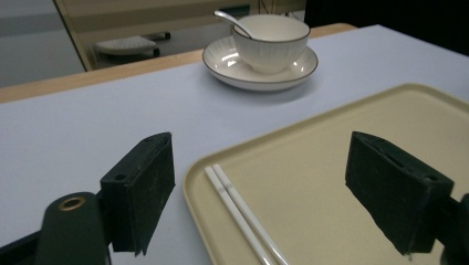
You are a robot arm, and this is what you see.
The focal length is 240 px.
[INFO] the white bowl seen at (x=269, y=52) physical width: 97 millimetres.
